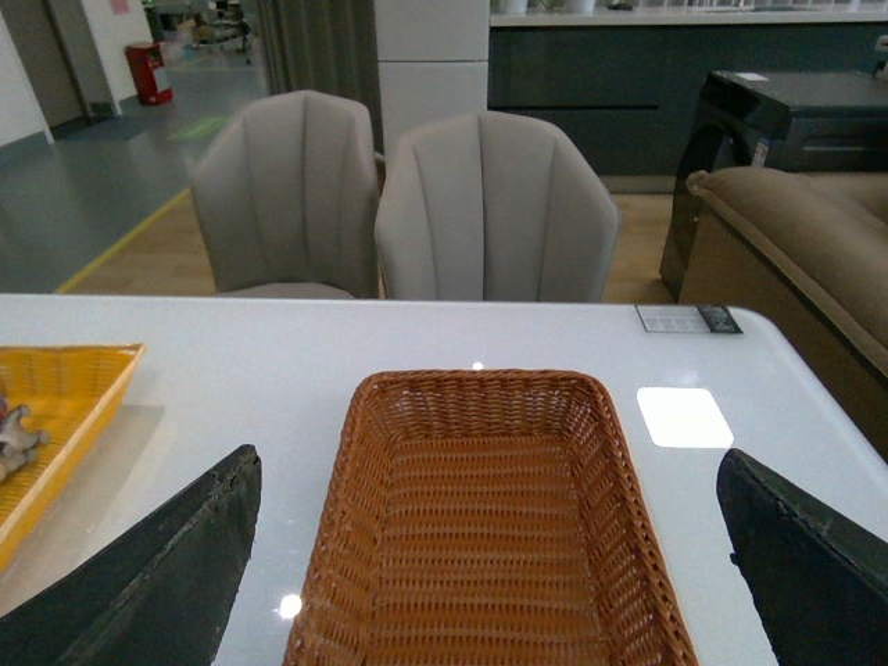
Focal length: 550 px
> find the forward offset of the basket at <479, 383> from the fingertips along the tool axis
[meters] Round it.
0.37 m
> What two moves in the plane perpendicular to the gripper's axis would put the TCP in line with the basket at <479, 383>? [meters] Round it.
0.03 m right; 0.24 m down
